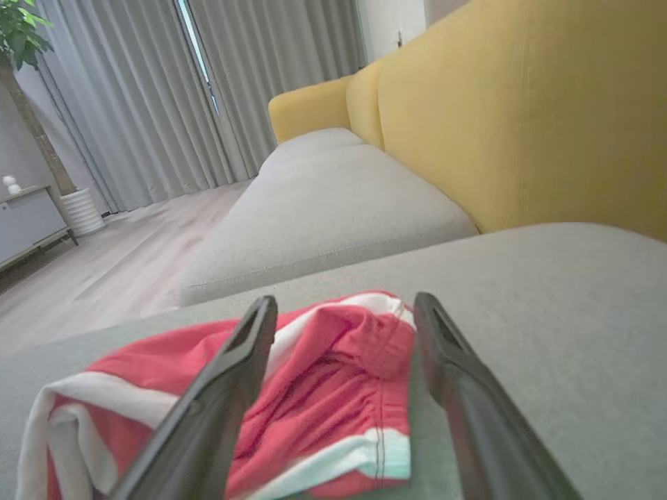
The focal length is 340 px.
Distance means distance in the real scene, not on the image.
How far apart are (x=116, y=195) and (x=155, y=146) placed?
27.12 inches

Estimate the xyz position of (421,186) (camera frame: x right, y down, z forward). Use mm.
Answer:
(191, -137, 753)

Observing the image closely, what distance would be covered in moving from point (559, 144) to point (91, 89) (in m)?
4.029

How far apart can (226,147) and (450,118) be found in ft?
10.594

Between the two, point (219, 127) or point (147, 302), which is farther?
point (219, 127)

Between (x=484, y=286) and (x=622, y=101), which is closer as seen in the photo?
(x=484, y=286)

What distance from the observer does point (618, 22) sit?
43.1cm

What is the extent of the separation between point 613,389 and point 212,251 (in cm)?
63.0

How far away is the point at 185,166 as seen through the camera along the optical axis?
358.1cm

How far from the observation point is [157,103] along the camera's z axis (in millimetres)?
3375

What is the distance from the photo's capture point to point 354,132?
7.564 ft

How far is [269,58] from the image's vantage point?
3.282 metres

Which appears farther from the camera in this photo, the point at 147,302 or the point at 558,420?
the point at 147,302

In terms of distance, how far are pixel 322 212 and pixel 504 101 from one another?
1.162 feet

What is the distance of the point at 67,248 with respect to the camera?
2.718 meters

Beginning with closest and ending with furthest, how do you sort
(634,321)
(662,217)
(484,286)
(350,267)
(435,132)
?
(634,321)
(484,286)
(350,267)
(662,217)
(435,132)

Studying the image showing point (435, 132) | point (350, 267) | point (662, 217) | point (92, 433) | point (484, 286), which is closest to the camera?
point (92, 433)

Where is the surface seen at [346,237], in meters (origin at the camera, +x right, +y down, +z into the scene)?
(0.022, -0.020, 0.593)

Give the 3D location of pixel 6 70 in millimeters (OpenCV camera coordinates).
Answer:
(-2459, -1355, 2611)

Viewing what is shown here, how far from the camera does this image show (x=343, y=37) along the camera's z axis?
3250 mm

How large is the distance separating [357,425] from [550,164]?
1.636 ft

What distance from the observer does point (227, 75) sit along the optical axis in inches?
130.59

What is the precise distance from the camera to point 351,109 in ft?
7.574
